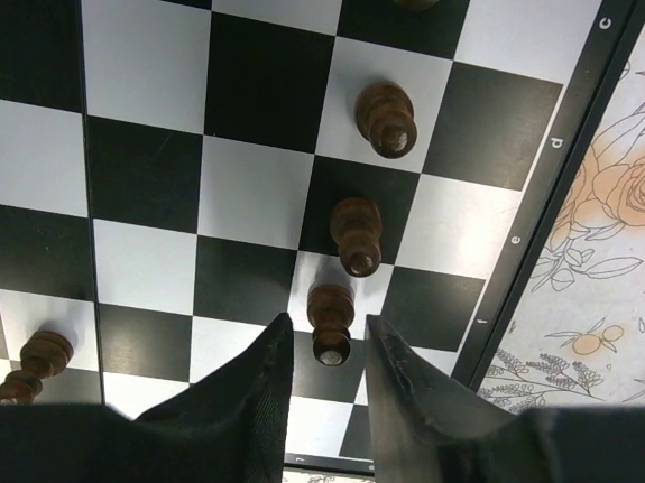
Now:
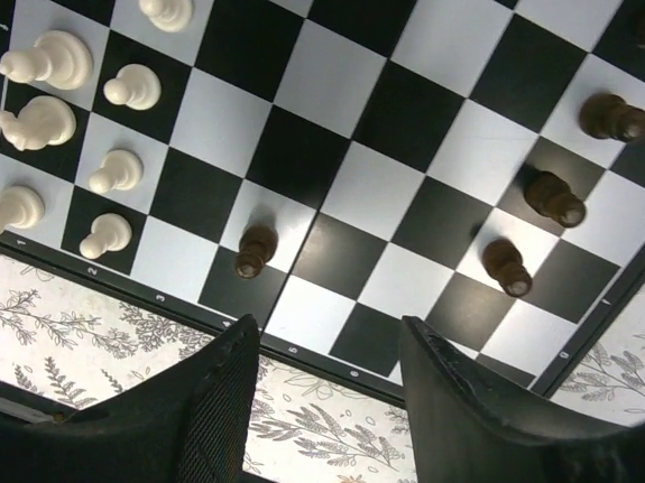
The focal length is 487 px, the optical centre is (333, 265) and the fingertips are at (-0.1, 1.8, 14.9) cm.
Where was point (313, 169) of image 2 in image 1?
[66, 260]
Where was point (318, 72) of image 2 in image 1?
[10, 153]
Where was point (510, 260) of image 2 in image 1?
[332, 308]
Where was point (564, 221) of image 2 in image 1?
[353, 271]
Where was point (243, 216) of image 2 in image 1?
[19, 326]
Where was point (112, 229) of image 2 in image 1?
out of view
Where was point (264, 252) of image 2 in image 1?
[43, 366]
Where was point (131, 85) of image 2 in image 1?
out of view
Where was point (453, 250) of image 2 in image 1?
[270, 307]
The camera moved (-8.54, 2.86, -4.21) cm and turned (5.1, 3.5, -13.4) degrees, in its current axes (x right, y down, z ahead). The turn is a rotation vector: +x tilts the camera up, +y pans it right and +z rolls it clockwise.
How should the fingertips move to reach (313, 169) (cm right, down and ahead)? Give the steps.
In image 1: (66, 260)
Lens distortion: small
Corrected for the turn = (66, 260) rotated by (-5.1, -3.5, 13.4) degrees = (31, 236)
Disparity in x = 31 − 313 = -282 px
Pixels from centre = 31 − 333 = -302 px
Depth = (focal length × move right − pixels from centre × move ahead) / disparity = (487 × (-8.54) − (-302) × (-4.21)) / (-282) = (-4158.98 − 1271.42) / (-282) = -5430.4 / (-282) = 19.3 cm
Right of the camera = (x − centre x) × depth / focal length = (313 − 333) × 19.3 / 487 = -0.8 cm
Down from the camera = (y − centre y) × depth / focal length = (169 − 265) × 19.3 / 487 = -3.8 cm
From the fingertips = (right, down, depth) − fingertips = (-0.8, -3.8, 19.3) − (-0.1, 1.8, 14.9) = (-0.7, -5.6, 4.4) cm
Would the fingertips close on that exact spot? no
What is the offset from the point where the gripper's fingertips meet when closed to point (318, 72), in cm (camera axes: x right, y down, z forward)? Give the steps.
In image 1: (10, 153)
Lens distortion: small
Corrected for the turn = (10, 153) rotated by (-5.1, -3.5, 13.4) degrees = (5, 118)
Disparity in x = 5 − 318 = -313 px
Pixels from centre = 5 − 333 = -328 px
Depth = (focal length × move right − pixels from centre × move ahead) / disparity = (487 × (-8.54) − (-328) × (-4.21)) / (-313) = (-4158.98 − 1380.88) / (-313) = -5539.86 / (-313) = 17.7 cm
Right of the camera = (x − centre x) × depth / focal length = (318 − 333) × 17.7 / 487 = -0.5 cm
Down from the camera = (y − centre y) × depth / focal length = (72 − 265) × 17.7 / 487 = -7.0 cm
From the fingertips = (right, down, depth) − fingertips = (-0.5, -7.0, 17.7) − (-0.1, 1.8, 14.9) = (-0.4, -8.8, 2.8) cm
Would the fingertips close on that exact spot? no
